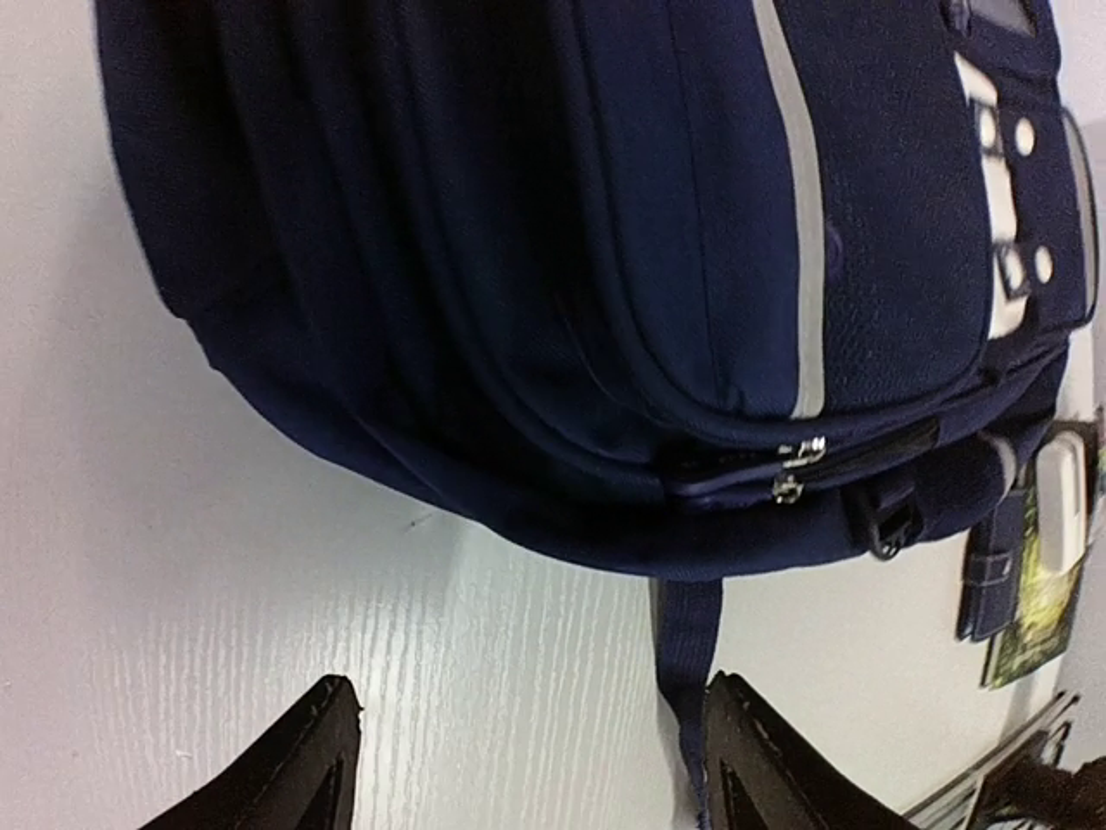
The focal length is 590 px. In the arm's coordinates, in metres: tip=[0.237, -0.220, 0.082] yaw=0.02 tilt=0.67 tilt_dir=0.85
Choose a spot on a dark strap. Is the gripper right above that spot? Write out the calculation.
Dark strap: at (690, 676)
Going straight down, the gripper lands at: (410, 586)
Gap right in the picture ~ 0.102 m
Gap up in the picture ~ -0.049 m
Picture right, in the arm's axes = (cos(yaw), sin(yaw)) = (cos(0.02), sin(0.02)) = (1.000, 0.020)
Picture up, in the arm's axes = (-sin(yaw), cos(yaw)) = (-0.020, 1.000)
Move = gap right * picture right + gap up * picture up = 0.102 * (1.000, 0.020) + (-0.049) * (-0.020, 1.000) = (0.103, -0.047) m
New position = tip + move = (0.237, -0.220) + (0.103, -0.047) = (0.340, -0.267) m
Distance to move = sqrt(0.103**2 + (-0.047)**2) = 0.113 m
Lined up (within 0.02 m)? 0.113 >= 0.02, so no
